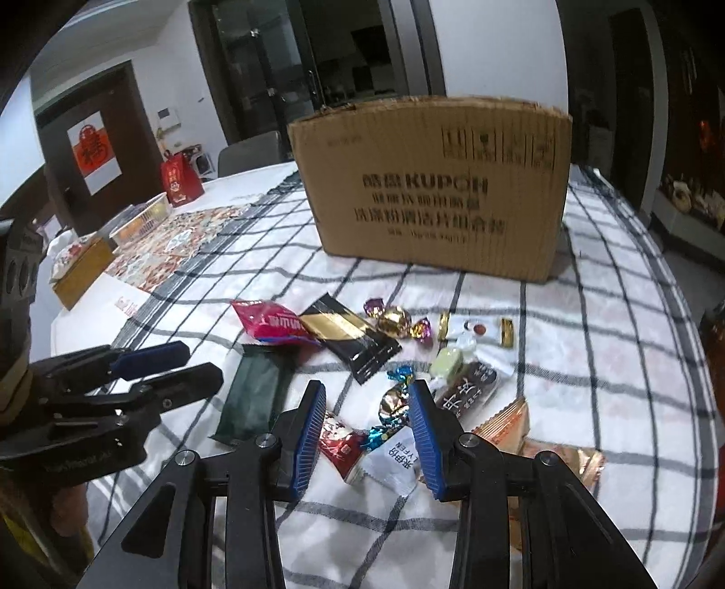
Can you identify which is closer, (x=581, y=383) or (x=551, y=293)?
(x=581, y=383)

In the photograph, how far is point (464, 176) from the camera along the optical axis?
0.179 meters

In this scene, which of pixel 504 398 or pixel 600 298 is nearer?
pixel 504 398

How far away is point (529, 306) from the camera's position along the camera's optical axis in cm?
20.6

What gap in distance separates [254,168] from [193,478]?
1.019 meters

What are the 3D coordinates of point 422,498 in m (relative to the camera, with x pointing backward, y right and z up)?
(-0.127, 0.030, -0.102)

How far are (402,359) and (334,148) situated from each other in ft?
0.578

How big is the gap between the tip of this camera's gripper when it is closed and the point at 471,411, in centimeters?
6.7

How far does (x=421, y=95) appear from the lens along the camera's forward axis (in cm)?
112.4

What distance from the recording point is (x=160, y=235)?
1.958ft

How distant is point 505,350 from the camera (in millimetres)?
184

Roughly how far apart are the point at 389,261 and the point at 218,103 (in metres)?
2.115

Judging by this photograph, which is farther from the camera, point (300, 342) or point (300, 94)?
point (300, 94)

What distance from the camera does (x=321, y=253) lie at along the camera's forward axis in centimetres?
31.5

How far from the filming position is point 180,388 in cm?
10.9

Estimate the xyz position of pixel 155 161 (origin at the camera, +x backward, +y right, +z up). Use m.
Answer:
(-1.560, -1.747, 1.247)

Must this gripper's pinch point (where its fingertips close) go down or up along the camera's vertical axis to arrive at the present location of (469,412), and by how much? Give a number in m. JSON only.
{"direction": "down", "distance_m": 0.022}

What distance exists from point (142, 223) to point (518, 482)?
3.309 ft

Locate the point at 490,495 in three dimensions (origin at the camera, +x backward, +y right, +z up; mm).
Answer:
(-54, 31, -46)

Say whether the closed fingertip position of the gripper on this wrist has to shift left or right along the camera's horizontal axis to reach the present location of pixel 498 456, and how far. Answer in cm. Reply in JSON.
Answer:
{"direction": "right", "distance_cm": 3.7}

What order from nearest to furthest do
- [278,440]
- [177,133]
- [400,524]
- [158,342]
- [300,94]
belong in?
[278,440], [400,524], [158,342], [300,94], [177,133]

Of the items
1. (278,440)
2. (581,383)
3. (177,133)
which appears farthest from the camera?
(177,133)

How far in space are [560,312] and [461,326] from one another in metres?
0.093

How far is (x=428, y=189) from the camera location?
20.0 centimetres

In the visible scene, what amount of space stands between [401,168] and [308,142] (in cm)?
8.5

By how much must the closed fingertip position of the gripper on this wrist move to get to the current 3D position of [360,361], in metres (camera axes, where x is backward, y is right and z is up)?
(-0.065, -0.006, 0.002)

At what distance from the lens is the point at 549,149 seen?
0.133 metres
